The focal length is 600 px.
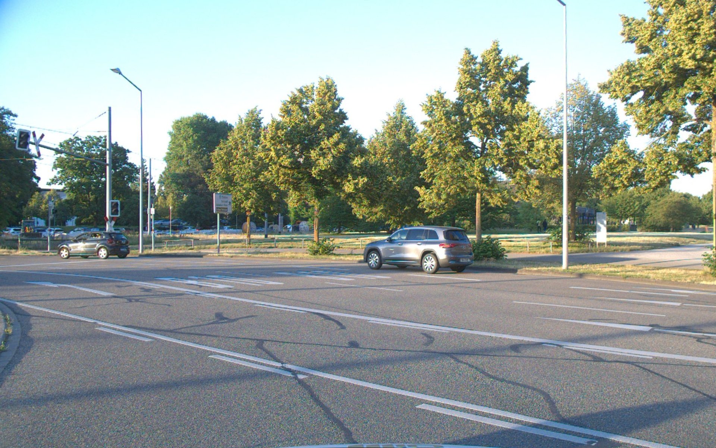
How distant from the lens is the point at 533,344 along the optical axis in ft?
27.0

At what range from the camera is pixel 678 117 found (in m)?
21.9

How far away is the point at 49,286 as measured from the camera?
619 inches

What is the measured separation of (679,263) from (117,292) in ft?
68.6

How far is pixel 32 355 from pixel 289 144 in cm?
2569

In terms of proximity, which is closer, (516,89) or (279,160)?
(516,89)

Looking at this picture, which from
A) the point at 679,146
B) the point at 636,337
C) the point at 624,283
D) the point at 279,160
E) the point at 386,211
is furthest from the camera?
the point at 386,211

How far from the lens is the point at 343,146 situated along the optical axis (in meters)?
32.0

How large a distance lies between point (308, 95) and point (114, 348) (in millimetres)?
27982

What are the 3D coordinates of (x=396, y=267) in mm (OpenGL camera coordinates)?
(1355, -1825, -24541)

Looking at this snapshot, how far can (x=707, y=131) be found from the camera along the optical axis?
21558 millimetres

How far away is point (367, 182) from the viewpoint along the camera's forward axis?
32.3 m

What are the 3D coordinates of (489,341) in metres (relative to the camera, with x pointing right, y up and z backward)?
(1.74, -1.60, -8.32)

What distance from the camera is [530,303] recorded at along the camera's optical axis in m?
12.7

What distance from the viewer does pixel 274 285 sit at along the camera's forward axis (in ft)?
53.1

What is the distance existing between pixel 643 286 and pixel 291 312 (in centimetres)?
1118

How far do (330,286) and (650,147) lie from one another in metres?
12.6

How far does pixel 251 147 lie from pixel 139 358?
38079 mm

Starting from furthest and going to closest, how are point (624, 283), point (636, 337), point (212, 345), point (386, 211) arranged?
1. point (386, 211)
2. point (624, 283)
3. point (636, 337)
4. point (212, 345)

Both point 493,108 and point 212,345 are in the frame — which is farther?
point 493,108

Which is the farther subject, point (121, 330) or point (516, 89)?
point (516, 89)

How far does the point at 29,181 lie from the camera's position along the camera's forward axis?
5907 centimetres

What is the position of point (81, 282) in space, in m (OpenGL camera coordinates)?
(-7.82, -1.64, -16.69)
